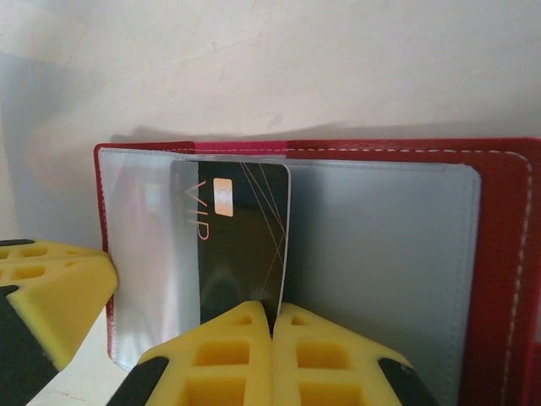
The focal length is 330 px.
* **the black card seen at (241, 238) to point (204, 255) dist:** 0.7 inches
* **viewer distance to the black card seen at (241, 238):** 3.8 inches
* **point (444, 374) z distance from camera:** 2.9 inches
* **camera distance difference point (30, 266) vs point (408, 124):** 1.8 inches
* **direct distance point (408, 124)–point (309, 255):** 1.7 inches
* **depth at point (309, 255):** 3.7 inches
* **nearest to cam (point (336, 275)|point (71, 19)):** Point (336, 275)
